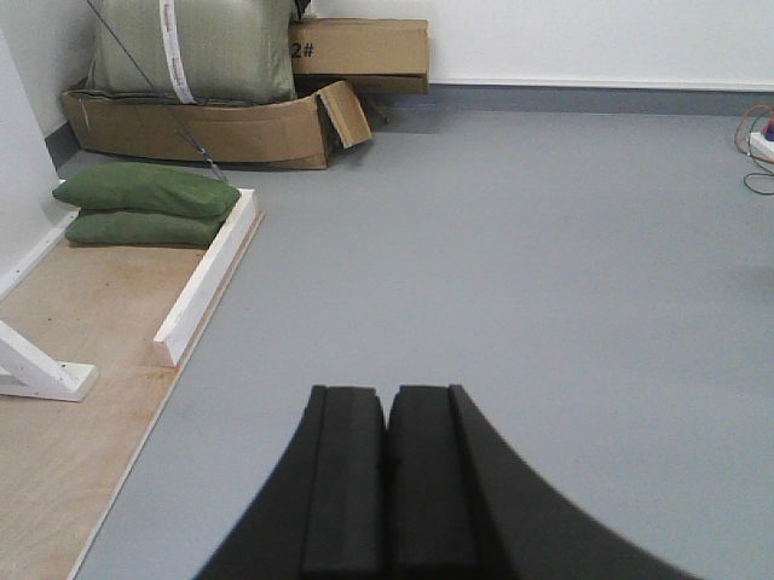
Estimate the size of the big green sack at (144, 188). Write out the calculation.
Real size ≈ 47.6 cm
Edge pixels: (62, 182), (239, 195)
Apparent size = sqrt((239 - 62)^2 + (195 - 182)^2) = 177 px
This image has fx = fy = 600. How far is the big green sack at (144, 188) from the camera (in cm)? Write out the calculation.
Distance = focal length * real size / apparent size = 600 * 47.6 / 177 = 161.4 cm
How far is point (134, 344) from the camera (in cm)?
139.4
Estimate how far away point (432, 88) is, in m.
2.443
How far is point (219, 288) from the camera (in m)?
1.556
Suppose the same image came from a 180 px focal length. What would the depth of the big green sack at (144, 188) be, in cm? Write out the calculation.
Distance = focal length * real size / apparent size = 180 * 47.6 / 177 = 48.4 cm
